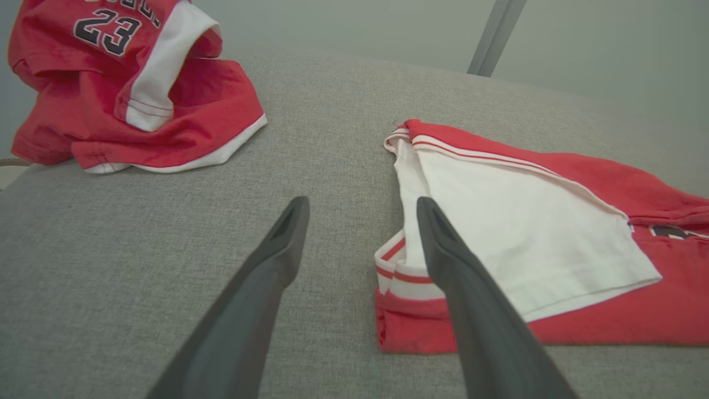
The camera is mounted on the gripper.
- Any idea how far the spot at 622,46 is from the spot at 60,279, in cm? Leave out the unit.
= 109.2
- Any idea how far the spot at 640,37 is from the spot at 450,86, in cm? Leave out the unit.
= 72.1
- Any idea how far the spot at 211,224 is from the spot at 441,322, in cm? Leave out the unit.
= 14.3
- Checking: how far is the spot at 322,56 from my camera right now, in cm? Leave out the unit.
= 38.6
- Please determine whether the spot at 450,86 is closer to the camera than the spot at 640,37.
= Yes.
